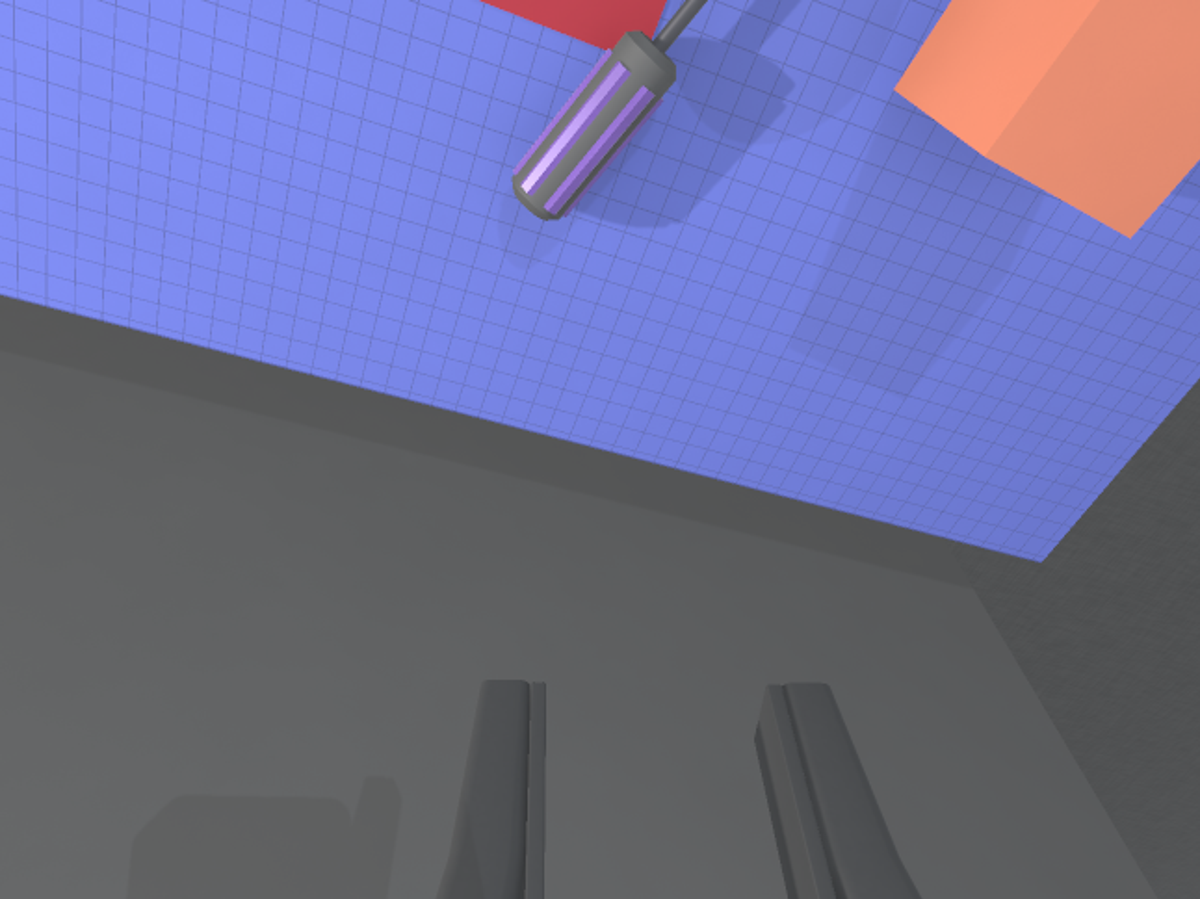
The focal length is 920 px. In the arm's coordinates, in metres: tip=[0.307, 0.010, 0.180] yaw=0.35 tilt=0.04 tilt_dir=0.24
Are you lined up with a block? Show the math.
Block: at (1078, 95)
Spot straight below the gripper: (566, 179)
Gap right in the picture ≈ 0.134 m
Gap up in the picture ≈ 0.038 m
Picture right, in the arm's axes = (cos(yaw), sin(yaw)) = (cos(0.35), sin(0.35)) = (0.939, 0.343)
Picture up, in the arm's axes = (-sin(yaw), cos(yaw)) = (-0.343, 0.939)
Move = gap right × picture right + gap up × picture up = 0.134 × (0.939, 0.343) + 0.038 × (-0.343, 0.939) = (0.113, 0.082) m
Goal = tip + move = (0.307, 0.010) + (0.113, 0.082) = (0.420, 0.092) m
Length of the move = √(0.113² + 0.082²) = 0.140 m
Lined up (within 0.02 m)? 0.140 ≥ 0.02, so no
